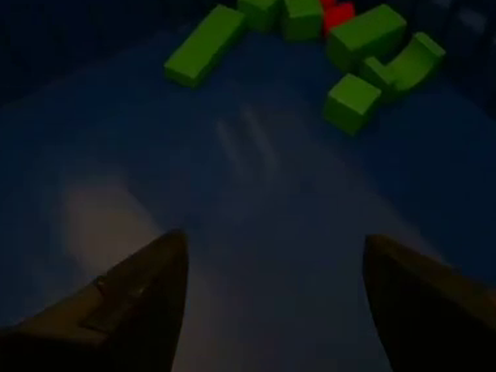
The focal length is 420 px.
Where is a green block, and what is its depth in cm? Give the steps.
Pixel: (196, 58)
Edge pixels: (191, 34), (220, 58)
Size in the image = sqrt((220 - 191)^2 + (58 - 34)^2) = 38 px
True size: about 3.3 cm
Distance from the camera = focal length * true size / size in the image = 420 * 3.3 / 38 = 36.5 cm
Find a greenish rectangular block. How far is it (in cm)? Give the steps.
Pixel: (367, 37)
Edge pixels: (328, 56), (404, 19)
Size in the image = sqrt((404 - 328)^2 + (56 - 19)^2) = 85 px
True size: about 6.9 cm
Distance from the camera = focal length * true size / size in the image = 420 * 6.9 / 85 = 34.1 cm
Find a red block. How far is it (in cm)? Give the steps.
Pixel: (341, 12)
Edge pixels: (324, 23), (352, 5)
Size in the image = sqrt((352 - 324)^2 + (23 - 5)^2) = 33 px
True size: about 3.1 cm
Distance from the camera = focal length * true size / size in the image = 420 * 3.1 / 33 = 39.5 cm
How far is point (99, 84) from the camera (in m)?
0.355
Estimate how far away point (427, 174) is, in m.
0.312
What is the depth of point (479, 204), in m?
0.299
